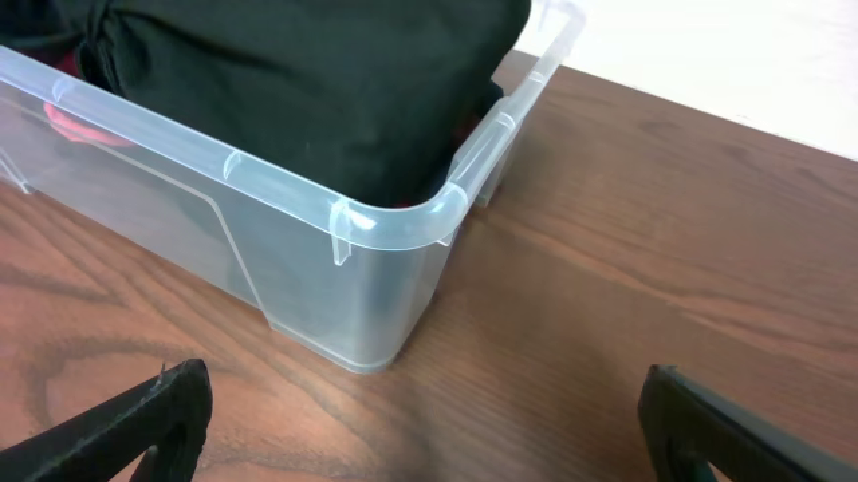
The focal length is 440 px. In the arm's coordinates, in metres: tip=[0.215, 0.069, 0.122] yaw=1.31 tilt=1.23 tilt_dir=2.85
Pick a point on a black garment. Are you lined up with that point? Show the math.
Black garment: pixel (335, 85)
Spot straight below the gripper: below the picture
Offset right in the picture ≈ -0.043 m
Offset up in the picture ≈ 0.148 m
Picture right, in the arm's axes = (cos(yaw), sin(yaw)) = (cos(1.31), sin(1.31)) = (0.258, 0.966)
Picture up, in the arm's axes = (-sin(yaw), cos(yaw)) = (-0.966, 0.258)
Move = offset right · picture right + offset up · picture up = -0.043 · (0.258, 0.966) + 0.148 · (-0.966, 0.258) = (-0.154, -0.003) m
Goal = tip + move = (0.215, 0.069) + (-0.154, -0.003) = (0.061, 0.066) m
Length of the move = √((-0.154)² + (-0.003)²) = 0.154 m
Lined up (within 0.02 m)? 0.154 ≥ 0.02, so no
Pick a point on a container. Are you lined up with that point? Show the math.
Container: pixel (329, 260)
Spot straight below the gripper: below the picture
Offset right in the picture ≈ -0.033 m
Offset up in the picture ≈ 0.067 m
Picture right, in the arm's axes = (cos(yaw), sin(yaw)) = (cos(1.31), sin(1.31)) = (0.258, 0.966)
Picture up, in the arm's axes = (-sin(yaw), cos(yaw)) = (-0.966, 0.258)
Move = offset right · picture right + offset up · picture up = -0.033 · (0.258, 0.966) + 0.067 · (-0.966, 0.258) = (-0.073, -0.015) m
Goal = tip + move = (0.215, 0.069) + (-0.073, -0.015) = (0.142, 0.054) m
Length of the move = √((-0.073)² + (-0.015)²) = 0.075 m
Lined up (within 0.02 m)? 0.075 ≥ 0.02, so no
